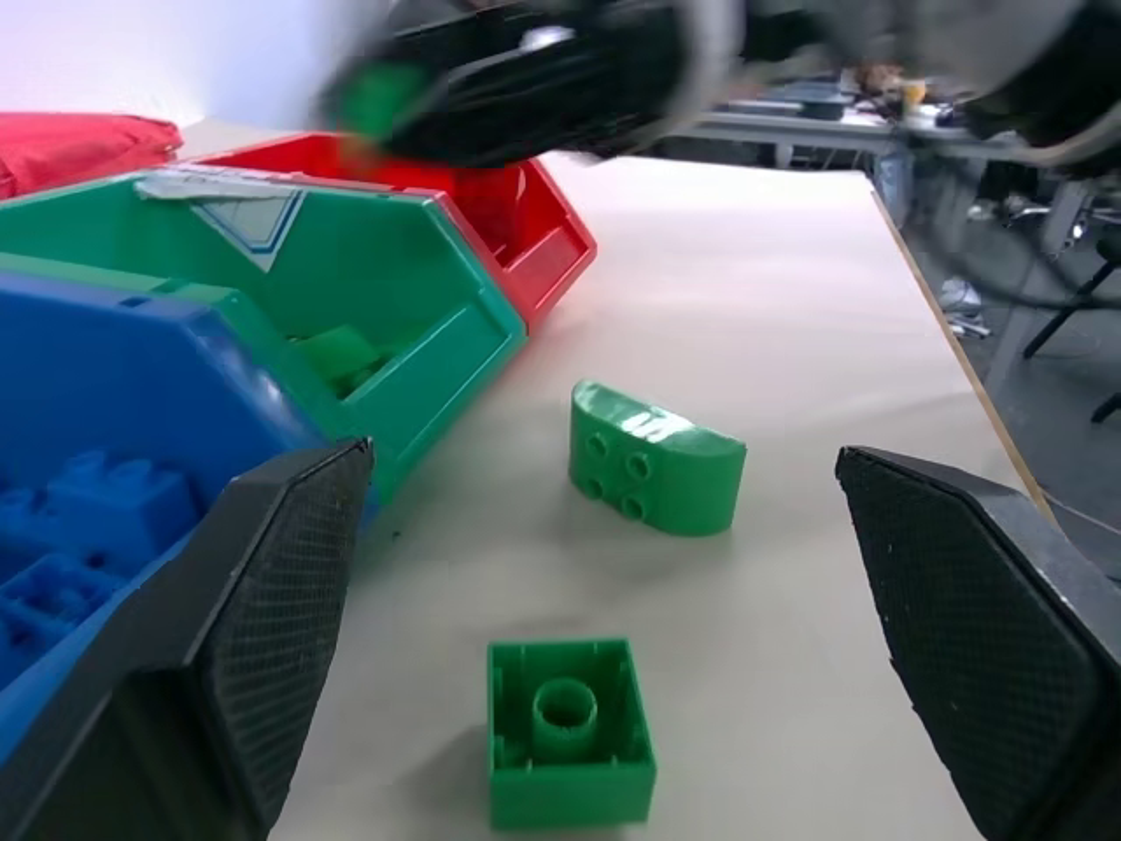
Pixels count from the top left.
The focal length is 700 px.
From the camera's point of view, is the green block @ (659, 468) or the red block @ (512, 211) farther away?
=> red block
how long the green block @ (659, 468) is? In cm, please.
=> 5.6
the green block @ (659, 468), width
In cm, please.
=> 3.6
